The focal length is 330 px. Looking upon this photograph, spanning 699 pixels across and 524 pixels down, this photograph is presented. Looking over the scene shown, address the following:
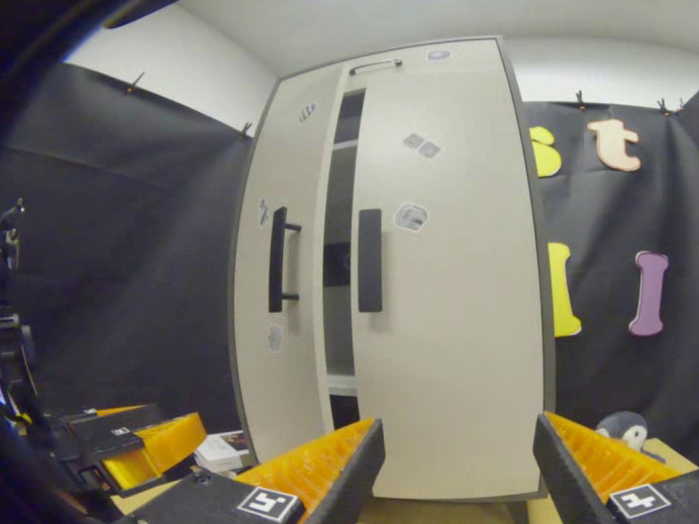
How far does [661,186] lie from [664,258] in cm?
29.1

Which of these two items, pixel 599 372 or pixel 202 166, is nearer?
pixel 599 372

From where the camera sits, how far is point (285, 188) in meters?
0.511

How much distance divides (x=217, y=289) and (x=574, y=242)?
1.176m

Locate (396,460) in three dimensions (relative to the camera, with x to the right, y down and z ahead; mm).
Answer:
(45, 316, 376)

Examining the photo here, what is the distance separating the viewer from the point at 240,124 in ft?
4.731

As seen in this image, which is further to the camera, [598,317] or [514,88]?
[598,317]

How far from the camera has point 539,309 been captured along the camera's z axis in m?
0.355

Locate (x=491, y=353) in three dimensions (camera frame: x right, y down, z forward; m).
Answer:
(0.176, 0.133, 0.366)

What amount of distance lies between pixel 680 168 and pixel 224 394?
5.945ft

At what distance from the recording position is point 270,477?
0.305 feet

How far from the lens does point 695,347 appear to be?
1.720 ft

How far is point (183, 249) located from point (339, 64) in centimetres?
80.1

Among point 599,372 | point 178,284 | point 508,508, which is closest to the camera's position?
point 508,508

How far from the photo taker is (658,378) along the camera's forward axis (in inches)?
23.25

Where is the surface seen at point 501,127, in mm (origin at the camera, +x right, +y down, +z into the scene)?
(216, -246, 425)

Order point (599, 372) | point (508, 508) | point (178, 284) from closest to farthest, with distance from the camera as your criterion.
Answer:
point (508, 508), point (599, 372), point (178, 284)

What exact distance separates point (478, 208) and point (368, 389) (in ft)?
1.057

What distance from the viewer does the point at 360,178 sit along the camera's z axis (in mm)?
491

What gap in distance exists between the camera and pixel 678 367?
553mm

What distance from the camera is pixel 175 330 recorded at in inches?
37.34

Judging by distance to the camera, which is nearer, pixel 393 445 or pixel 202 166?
pixel 393 445

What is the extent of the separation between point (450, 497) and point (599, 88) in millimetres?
1614
